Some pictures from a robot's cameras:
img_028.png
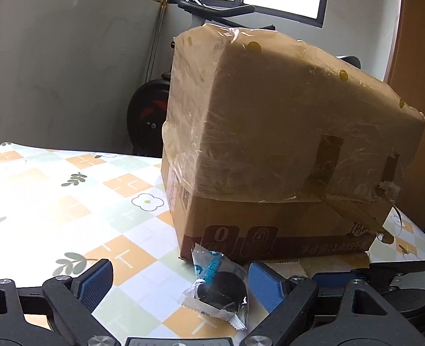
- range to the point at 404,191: 0.640 meters.
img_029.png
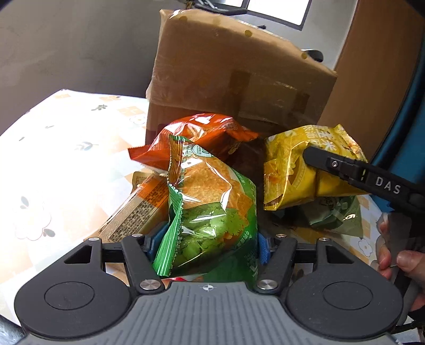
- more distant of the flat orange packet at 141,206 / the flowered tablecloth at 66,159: The flowered tablecloth.
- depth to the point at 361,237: 0.268 meters.
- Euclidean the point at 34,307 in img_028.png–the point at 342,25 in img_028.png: 1.426 meters.
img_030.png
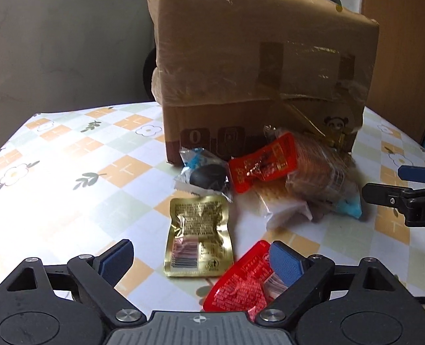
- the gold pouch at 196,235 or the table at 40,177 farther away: The table.
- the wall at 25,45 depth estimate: 0.697 meters.
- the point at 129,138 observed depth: 0.369 meters.
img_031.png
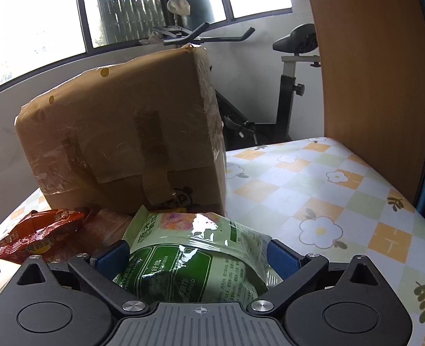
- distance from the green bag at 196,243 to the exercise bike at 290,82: 0.899 meters.
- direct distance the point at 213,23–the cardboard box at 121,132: 1.530 meters.
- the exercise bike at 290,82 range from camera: 0.832 meters.
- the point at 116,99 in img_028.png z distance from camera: 1.355 meters.
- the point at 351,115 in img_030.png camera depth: 0.307 meters.
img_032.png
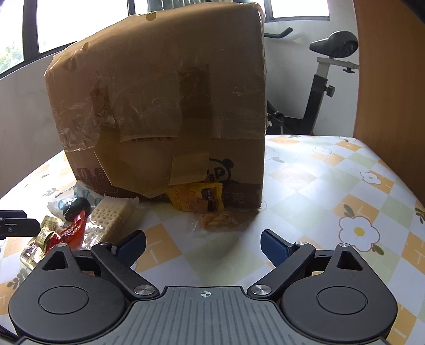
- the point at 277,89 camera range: 1.128 meters.
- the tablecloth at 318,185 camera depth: 0.246 meters.
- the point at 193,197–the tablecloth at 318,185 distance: 0.177 meters.
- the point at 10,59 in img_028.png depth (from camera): 0.711 meters.
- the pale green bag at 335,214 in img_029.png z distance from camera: 0.220 meters.
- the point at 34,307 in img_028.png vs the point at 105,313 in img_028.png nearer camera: The point at 34,307 in img_028.png.
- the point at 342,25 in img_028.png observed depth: 1.032 meters.
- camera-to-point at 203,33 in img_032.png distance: 0.129 meters.
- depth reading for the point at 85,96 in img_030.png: 1.114 meters.
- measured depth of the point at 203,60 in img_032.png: 0.144 meters.
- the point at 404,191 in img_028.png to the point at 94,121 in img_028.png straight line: 1.378 meters.
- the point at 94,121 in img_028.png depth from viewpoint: 1.271 meters.
